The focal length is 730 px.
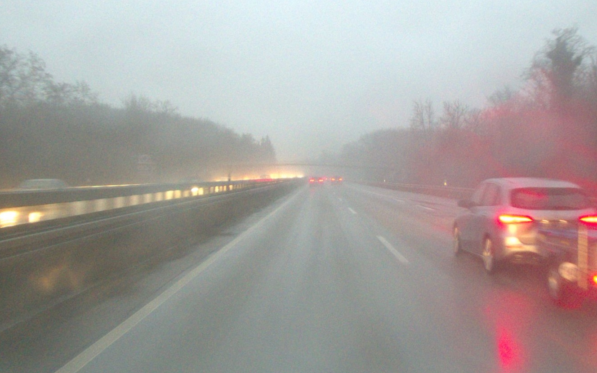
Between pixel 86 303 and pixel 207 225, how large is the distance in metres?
9.33

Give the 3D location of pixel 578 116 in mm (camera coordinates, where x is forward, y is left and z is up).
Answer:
(9952, -3917, 932)

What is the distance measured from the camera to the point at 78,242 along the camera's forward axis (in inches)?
435

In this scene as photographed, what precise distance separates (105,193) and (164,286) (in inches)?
148

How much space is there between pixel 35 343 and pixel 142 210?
10.4 meters

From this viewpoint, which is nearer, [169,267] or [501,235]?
[501,235]

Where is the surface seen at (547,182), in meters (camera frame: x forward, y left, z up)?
(10.10, -3.52, 0.05)

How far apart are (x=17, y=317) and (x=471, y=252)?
335 inches

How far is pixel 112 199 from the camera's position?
14.5 m

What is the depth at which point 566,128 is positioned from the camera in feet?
32.8

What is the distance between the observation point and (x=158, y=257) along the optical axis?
13.0 metres

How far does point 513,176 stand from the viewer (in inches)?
396

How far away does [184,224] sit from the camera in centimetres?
1705

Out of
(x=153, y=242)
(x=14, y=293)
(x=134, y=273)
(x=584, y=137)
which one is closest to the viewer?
(x=14, y=293)

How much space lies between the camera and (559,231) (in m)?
9.98

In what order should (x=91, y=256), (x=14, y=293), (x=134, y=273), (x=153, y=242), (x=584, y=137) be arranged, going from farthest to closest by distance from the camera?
(x=153, y=242)
(x=91, y=256)
(x=134, y=273)
(x=584, y=137)
(x=14, y=293)

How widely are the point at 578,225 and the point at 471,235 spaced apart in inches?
137

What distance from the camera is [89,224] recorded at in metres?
12.9

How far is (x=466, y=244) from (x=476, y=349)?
7.08m

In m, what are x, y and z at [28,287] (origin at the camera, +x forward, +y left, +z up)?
(8.11, 2.94, -1.05)

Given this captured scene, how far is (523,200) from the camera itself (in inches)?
391

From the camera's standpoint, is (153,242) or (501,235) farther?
(153,242)
